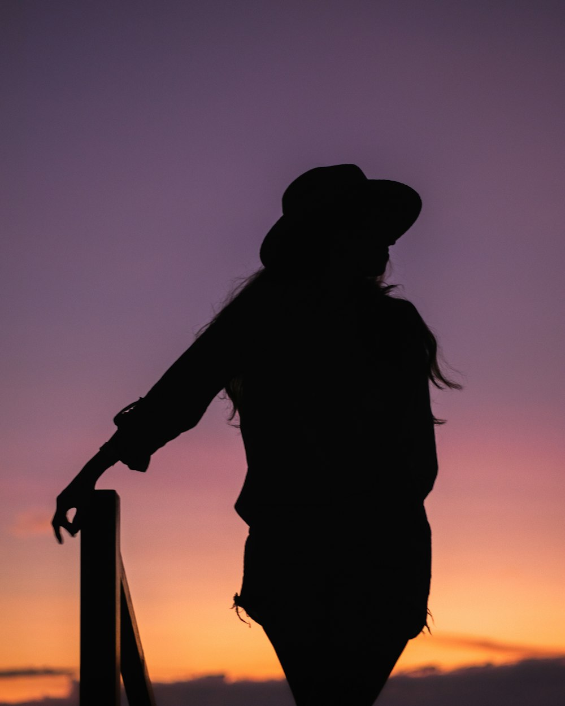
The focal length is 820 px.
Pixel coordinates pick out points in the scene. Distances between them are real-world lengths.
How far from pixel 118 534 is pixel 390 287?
1.31 metres

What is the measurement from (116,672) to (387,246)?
1.71m

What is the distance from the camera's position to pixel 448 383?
304 cm

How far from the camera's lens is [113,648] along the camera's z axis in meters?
2.46

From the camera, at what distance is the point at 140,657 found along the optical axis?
9.15 feet

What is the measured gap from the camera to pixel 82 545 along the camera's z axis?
257 centimetres

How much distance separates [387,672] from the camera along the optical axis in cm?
256

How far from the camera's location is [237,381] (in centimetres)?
302

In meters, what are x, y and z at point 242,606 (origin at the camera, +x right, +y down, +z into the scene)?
(-0.13, 0.84, 2.73)

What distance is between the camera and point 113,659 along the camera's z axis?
2459 millimetres

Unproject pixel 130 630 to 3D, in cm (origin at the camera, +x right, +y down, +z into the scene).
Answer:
(-50, 91, 271)

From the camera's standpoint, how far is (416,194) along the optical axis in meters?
3.15

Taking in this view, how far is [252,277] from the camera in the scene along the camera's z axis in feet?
10.2

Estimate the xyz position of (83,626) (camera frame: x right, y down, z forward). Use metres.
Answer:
(-0.60, 0.83, 2.49)
